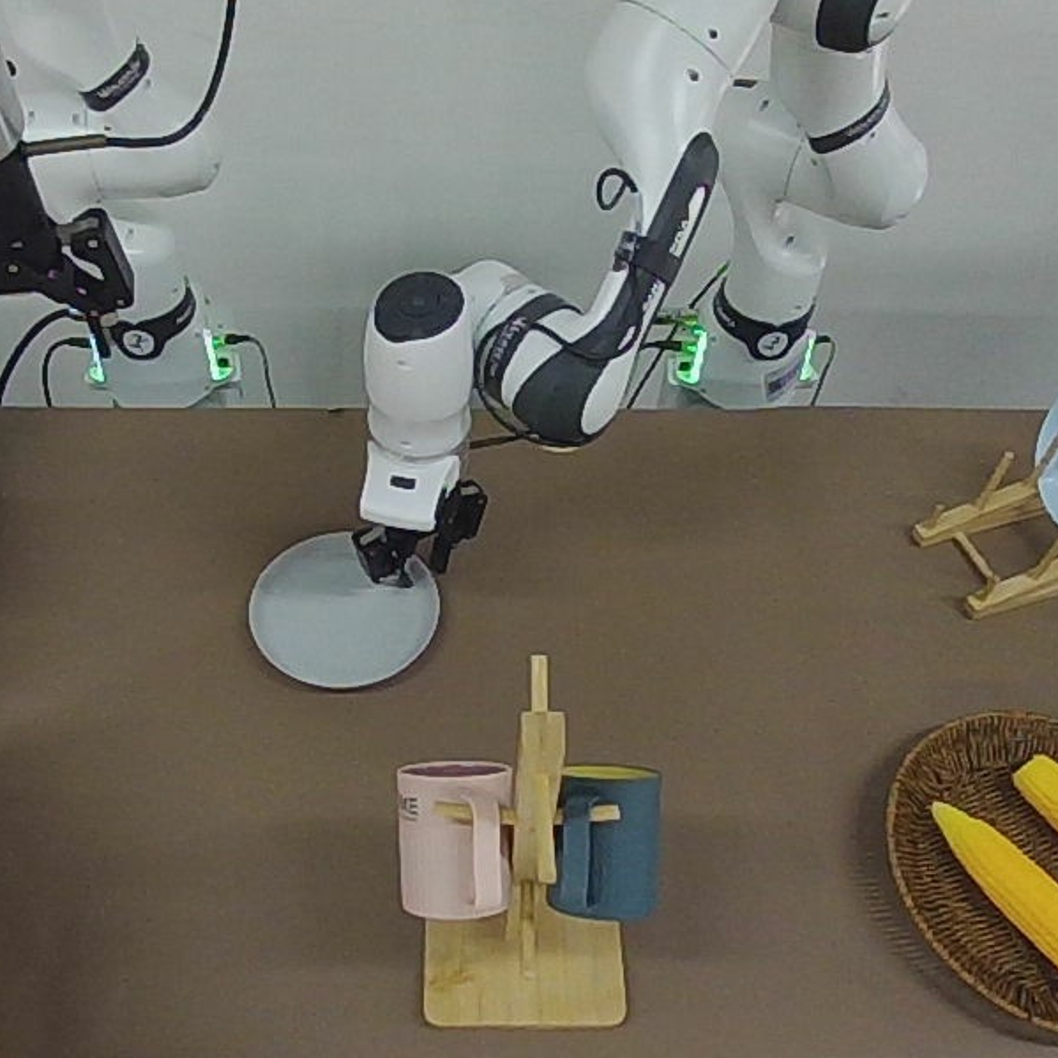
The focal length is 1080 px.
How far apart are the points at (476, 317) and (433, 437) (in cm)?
10.2
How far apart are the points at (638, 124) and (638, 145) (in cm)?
1.5
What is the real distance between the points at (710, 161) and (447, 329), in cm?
24.2
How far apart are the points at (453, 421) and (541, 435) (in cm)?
7.5
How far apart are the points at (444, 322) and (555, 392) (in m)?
0.103
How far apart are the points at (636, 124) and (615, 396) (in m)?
0.203
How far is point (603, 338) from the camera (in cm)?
84.1
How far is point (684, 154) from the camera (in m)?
0.815
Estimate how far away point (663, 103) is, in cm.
81.0
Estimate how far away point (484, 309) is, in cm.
87.2
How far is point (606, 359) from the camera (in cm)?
84.7
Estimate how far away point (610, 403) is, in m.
0.873
